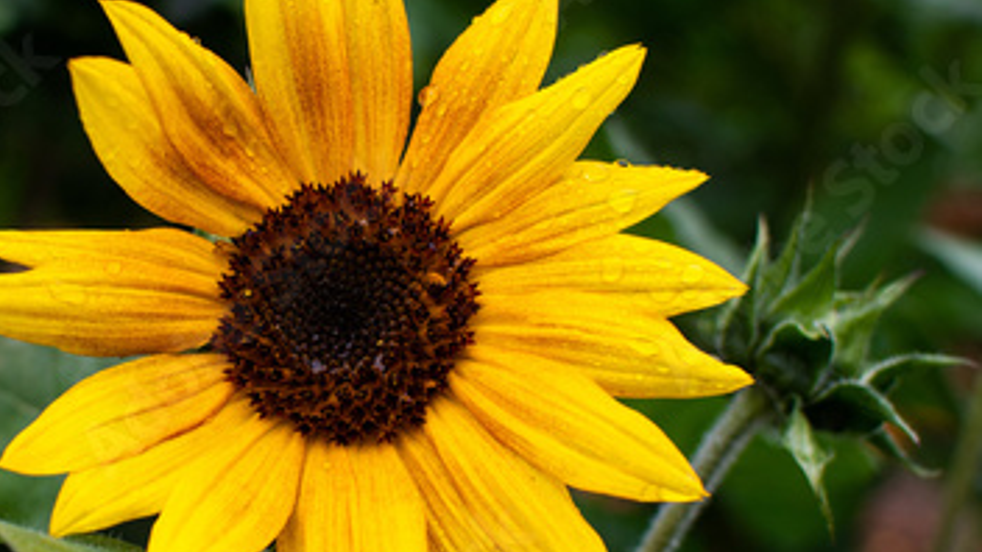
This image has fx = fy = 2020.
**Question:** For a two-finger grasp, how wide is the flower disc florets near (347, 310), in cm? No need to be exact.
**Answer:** Somewhere near 4 cm.

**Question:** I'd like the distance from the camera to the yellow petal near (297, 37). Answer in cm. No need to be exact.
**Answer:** I'd say 29 cm.

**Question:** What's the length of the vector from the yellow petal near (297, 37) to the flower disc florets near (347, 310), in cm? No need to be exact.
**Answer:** Straight line: 5 cm.

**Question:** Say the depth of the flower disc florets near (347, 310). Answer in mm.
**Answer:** About 317 mm.

